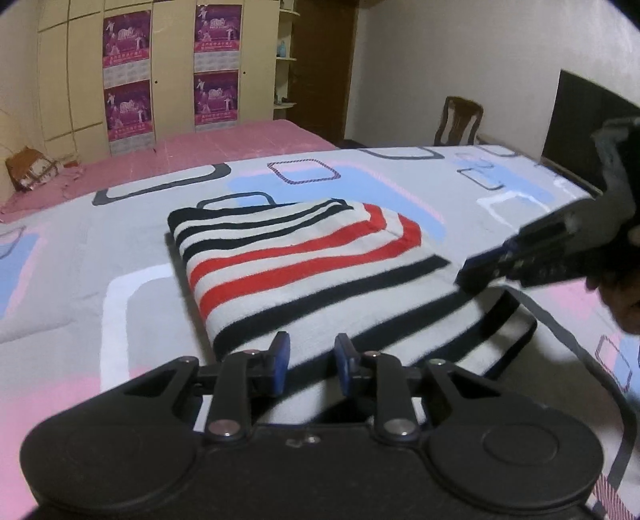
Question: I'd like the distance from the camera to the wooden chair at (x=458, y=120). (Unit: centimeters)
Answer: Depth: 205 centimeters.

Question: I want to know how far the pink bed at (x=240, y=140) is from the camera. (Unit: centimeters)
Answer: Close to 149 centimeters.

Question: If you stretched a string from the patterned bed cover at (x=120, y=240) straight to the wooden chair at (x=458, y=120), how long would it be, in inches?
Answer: About 101 inches apart.

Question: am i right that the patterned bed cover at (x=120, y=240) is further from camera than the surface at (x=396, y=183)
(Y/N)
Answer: N

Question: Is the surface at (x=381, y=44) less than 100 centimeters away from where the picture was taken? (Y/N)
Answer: N

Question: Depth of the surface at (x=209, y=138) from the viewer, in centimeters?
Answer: It's 155 centimeters away.

